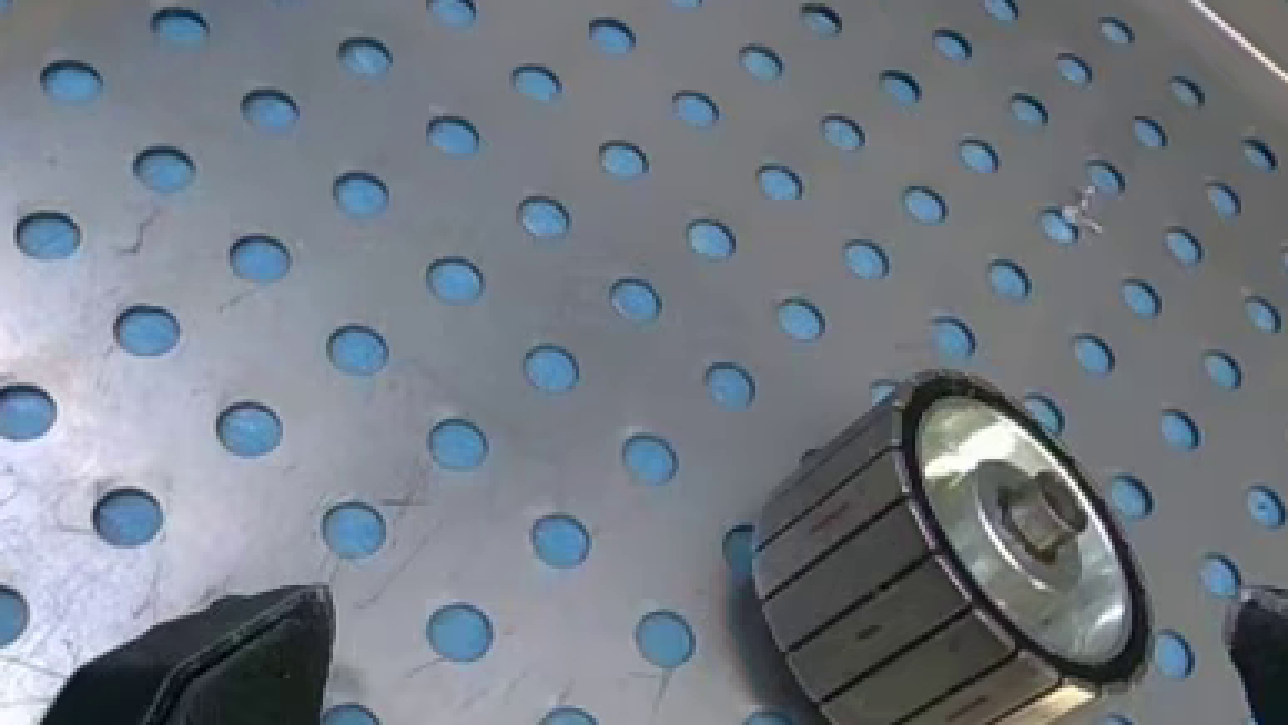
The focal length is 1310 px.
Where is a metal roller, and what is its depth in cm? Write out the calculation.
Location: (953, 593)
Edge pixels: (839, 437), (1044, 724)
Apparent size = sqrt((1044 - 839)**2 + (724 - 437)**2) = 353 px
Physical size ~ 3.2 cm
Distance from the camera = focal length * physical size / apparent size = 1310 * 3.2 / 353 = 11.9 cm
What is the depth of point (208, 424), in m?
0.126
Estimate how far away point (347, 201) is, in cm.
14.3
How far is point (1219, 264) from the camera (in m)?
0.184
